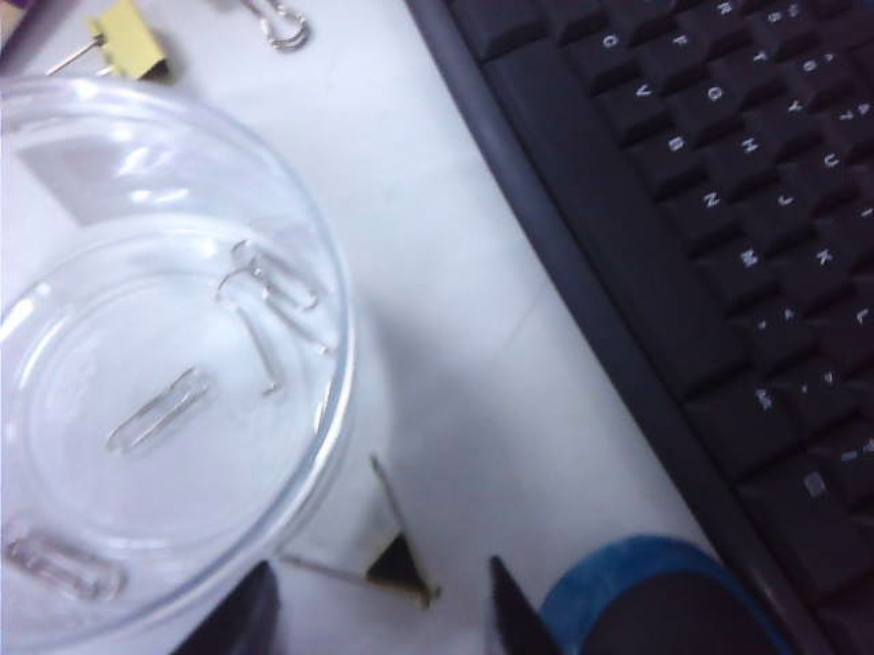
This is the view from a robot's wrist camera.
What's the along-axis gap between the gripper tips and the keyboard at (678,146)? I'd say 121 millimetres.
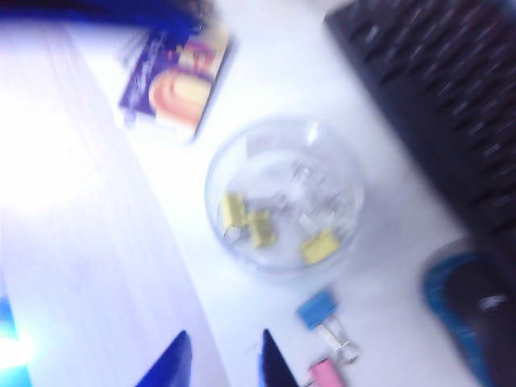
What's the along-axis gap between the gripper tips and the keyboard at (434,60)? I'd say 243 millimetres.
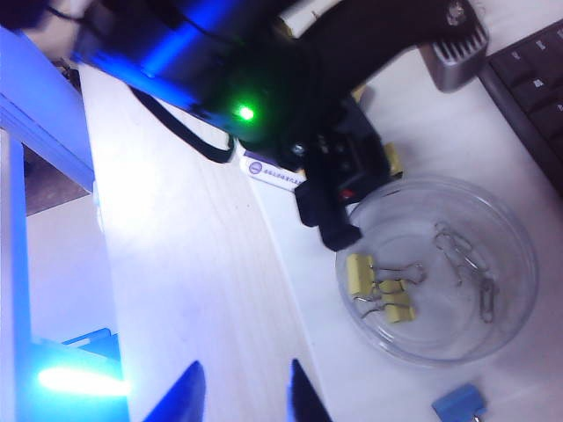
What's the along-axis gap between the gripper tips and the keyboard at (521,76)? I'd say 235 millimetres.
